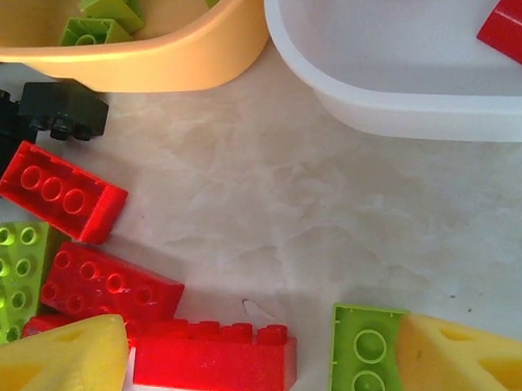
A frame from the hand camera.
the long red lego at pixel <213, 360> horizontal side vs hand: left
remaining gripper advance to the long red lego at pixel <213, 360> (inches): 1.8
